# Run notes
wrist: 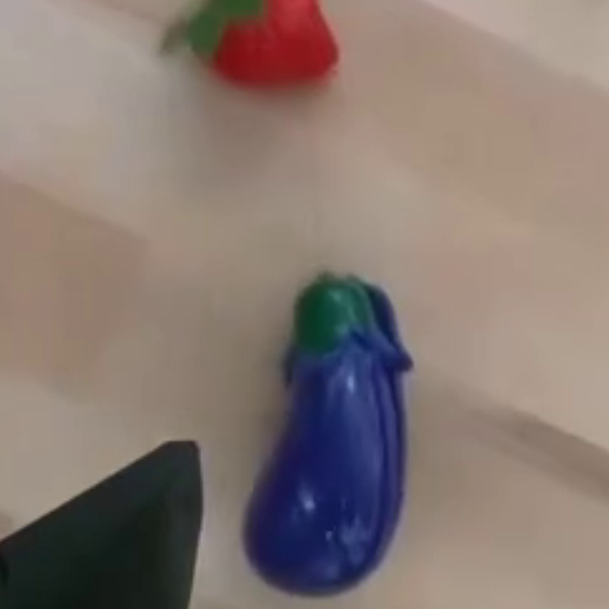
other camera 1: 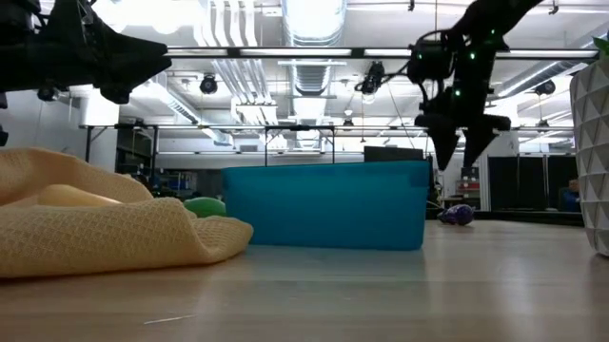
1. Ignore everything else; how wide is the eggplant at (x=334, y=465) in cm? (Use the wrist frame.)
Measured across, the eggplant at (x=334, y=465) comes to 2.8 centimetres.
